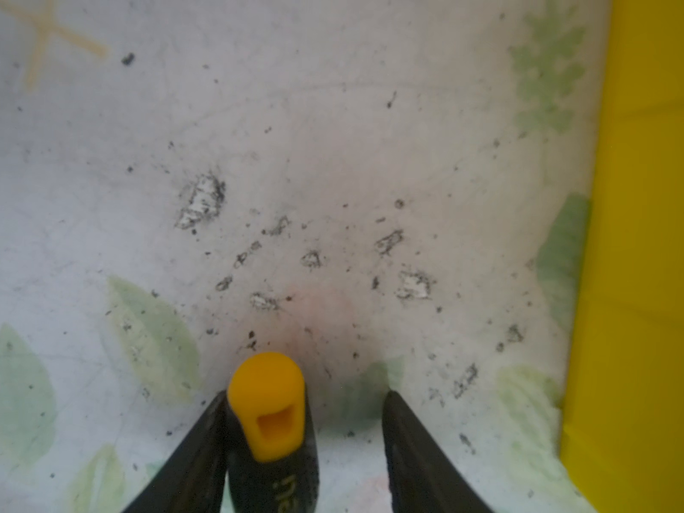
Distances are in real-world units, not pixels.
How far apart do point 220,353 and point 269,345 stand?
1.6 centimetres

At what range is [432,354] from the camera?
0.101 meters

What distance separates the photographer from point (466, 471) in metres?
0.111

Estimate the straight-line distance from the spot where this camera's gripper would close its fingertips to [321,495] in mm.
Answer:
36

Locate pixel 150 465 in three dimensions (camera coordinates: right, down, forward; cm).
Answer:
(-6.7, 6.8, 9.5)

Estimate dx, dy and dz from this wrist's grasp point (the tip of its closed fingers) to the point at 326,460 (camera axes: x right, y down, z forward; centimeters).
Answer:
(0.6, 2.0, 1.0)

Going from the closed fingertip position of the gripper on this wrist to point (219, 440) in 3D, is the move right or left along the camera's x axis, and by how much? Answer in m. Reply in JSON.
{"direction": "left", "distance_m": 0.022}

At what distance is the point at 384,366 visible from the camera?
0.100 metres

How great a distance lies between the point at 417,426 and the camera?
81 millimetres

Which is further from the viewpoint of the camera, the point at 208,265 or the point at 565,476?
the point at 565,476

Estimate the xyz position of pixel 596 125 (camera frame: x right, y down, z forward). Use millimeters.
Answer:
(74, -36, 93)

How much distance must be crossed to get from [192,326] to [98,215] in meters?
0.042

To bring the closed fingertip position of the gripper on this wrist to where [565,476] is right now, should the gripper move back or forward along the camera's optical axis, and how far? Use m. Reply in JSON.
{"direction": "forward", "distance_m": 0.020}

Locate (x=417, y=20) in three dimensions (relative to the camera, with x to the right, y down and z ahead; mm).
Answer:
(20, -61, 81)

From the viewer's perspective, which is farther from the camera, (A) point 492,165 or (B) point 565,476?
(B) point 565,476

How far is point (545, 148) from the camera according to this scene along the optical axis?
0.303 feet

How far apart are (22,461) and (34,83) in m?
0.114

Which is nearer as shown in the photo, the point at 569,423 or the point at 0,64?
the point at 0,64

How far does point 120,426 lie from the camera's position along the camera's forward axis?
0.091m

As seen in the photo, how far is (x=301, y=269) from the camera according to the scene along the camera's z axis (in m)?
0.090

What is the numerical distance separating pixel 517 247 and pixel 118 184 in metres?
0.123

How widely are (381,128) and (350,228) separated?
0.094 feet

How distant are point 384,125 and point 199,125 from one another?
0.053m

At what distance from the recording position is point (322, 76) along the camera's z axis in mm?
80

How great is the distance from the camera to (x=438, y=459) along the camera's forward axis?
2.81 inches
